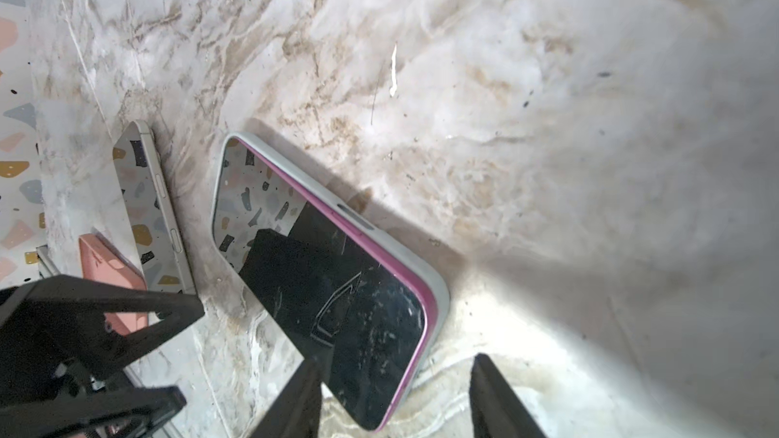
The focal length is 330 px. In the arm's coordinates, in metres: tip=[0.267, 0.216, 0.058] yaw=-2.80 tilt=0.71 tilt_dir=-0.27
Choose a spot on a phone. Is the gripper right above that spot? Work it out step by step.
Phone: at (356, 299)
Spot straight below the gripper: (437, 331)
Offset right in the image ≈ -0.036 m
Offset up in the image ≈ 0.004 m
Image right, in the arm's axes = (cos(yaw), sin(yaw)) = (cos(-2.80), sin(-2.80)) = (-0.942, -0.335)
Image up, in the arm's axes = (-sin(yaw), cos(yaw)) = (0.335, -0.942)
Move = offset right × image right + offset up × image up = -0.036 × (-0.942, -0.335) + 0.004 × (0.335, -0.942) = (0.035, 0.008) m
New position = tip + move = (0.267, 0.216) + (0.035, 0.008) = (0.302, 0.224) m
Length of the move = √(0.035² + 0.008²) = 0.036 m
Lined up (within 0.02 m)? 0.036 ≥ 0.02, so no
